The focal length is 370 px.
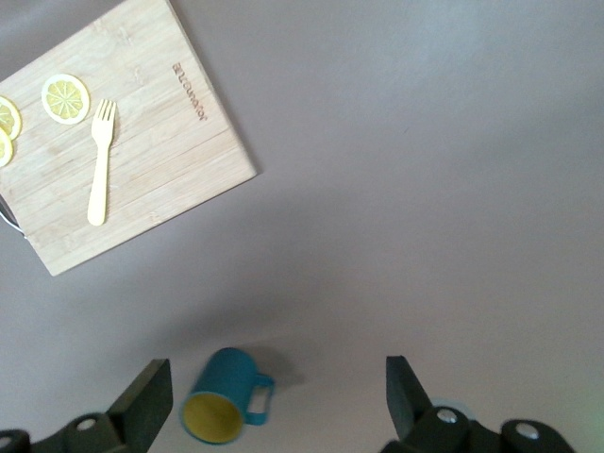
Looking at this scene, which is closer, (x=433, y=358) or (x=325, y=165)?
(x=325, y=165)

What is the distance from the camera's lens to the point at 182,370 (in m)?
0.547

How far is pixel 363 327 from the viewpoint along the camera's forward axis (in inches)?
19.78

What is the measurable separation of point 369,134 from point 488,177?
15.1cm

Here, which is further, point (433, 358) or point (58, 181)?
point (433, 358)

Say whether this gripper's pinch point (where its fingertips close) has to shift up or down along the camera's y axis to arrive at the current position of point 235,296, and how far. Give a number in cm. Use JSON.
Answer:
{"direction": "down", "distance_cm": 3.6}

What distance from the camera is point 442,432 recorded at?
9.7 centimetres

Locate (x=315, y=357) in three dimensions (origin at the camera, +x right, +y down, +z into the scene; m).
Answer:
(0.016, 0.185, 0.523)

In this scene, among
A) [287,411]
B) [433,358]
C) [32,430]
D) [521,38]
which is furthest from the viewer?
[32,430]

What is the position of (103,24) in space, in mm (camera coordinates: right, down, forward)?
(-227, -231, 409)

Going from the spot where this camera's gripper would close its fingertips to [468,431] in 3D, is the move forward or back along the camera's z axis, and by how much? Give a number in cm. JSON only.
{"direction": "back", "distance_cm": 6.5}

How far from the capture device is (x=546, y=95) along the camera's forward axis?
1.317 ft

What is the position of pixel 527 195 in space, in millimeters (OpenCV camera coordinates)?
(266, -39, 433)

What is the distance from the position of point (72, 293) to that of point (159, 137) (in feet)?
0.906

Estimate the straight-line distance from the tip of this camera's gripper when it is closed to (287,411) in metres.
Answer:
0.448

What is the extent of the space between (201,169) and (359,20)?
0.813 ft

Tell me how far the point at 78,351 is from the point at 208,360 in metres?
0.204

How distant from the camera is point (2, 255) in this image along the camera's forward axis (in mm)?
519

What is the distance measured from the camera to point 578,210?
43.2 centimetres

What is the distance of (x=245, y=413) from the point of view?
45.8 cm

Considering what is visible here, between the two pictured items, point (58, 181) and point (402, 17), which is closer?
point (402, 17)

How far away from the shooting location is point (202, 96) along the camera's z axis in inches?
16.60

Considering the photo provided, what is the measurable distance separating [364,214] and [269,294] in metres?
0.170

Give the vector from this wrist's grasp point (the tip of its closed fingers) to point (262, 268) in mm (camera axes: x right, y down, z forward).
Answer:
(-45, -5, 328)

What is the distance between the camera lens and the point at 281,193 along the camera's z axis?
0.461 metres

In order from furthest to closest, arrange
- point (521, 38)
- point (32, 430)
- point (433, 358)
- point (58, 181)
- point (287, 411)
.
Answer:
1. point (32, 430)
2. point (287, 411)
3. point (433, 358)
4. point (58, 181)
5. point (521, 38)

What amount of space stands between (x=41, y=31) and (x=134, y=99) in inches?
5.41
